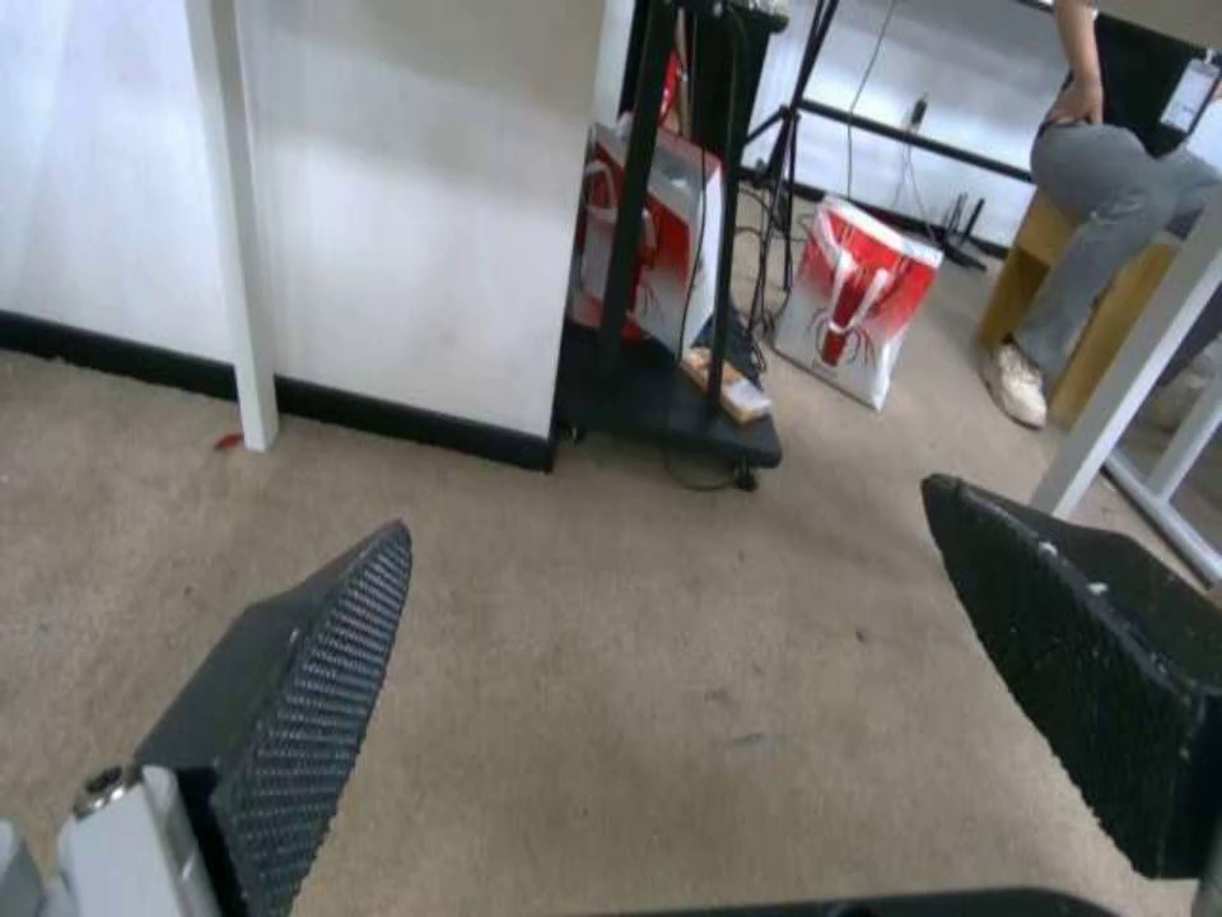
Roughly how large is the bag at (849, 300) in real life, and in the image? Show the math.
Physical size ≈ 26.8 cm
Endpoints: (796, 278), (907, 324)
Apparent size = sqrt((907 - 796)^2 + (324 - 278)^2) = 120 px
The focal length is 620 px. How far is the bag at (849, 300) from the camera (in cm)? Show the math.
Distance = focal length * physical size / apparent size = 620 * 26.8 / 120 = 138.5 cm
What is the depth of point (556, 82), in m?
0.79
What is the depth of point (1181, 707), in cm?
6.8
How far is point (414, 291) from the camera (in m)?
0.91
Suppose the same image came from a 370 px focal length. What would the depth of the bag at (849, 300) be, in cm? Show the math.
Distance = focal length * physical size / apparent size = 370 * 26.8 / 120 = 82.6 cm
